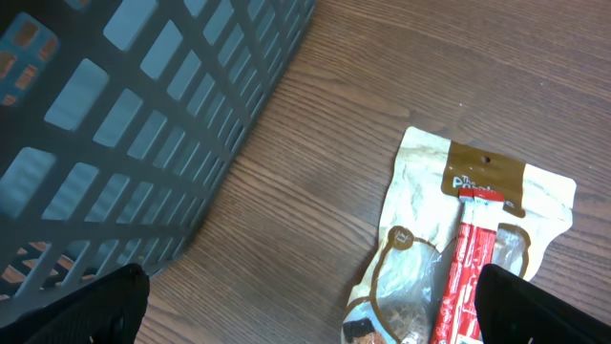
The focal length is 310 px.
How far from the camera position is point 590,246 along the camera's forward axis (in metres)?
0.269

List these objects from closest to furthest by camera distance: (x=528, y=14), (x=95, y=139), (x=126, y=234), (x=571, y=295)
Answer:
(x=95, y=139) < (x=126, y=234) < (x=571, y=295) < (x=528, y=14)

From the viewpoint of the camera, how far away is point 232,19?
17.5 cm

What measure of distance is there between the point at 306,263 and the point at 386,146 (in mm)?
137

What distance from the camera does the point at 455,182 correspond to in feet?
0.921

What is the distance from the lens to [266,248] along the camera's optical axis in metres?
0.300

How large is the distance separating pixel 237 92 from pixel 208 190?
0.090 m

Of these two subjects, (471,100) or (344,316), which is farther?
(471,100)

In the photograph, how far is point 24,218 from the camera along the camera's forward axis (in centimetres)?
11.1

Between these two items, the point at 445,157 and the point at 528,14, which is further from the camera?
the point at 528,14

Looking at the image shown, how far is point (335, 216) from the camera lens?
299 millimetres

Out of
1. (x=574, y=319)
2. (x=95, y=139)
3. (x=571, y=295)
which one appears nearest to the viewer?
(x=574, y=319)

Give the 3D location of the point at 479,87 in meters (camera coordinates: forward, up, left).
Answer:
(0.312, 0.087, -0.175)

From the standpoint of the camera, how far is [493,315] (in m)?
0.079

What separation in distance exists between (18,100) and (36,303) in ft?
0.321

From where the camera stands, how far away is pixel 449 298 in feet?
0.780

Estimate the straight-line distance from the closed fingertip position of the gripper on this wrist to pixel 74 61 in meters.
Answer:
0.104

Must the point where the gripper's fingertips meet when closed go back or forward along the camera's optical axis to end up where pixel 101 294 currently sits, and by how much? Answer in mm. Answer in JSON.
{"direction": "back", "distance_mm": 22}

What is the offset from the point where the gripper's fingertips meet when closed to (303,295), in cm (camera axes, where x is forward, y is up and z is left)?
(19.1, -7.9, 0.3)

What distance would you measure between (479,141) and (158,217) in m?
0.289

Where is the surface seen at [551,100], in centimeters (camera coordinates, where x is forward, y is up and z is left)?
(30.1, 7.1, -24.0)

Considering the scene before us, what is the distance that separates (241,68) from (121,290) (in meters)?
0.167

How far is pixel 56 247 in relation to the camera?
5.20 inches

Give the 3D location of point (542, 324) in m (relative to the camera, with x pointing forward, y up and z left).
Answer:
(0.064, -0.032, -0.049)

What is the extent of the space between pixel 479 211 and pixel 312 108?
0.600 ft

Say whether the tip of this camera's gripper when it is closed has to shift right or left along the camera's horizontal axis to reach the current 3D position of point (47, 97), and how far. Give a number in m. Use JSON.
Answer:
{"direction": "left", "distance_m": 0.083}
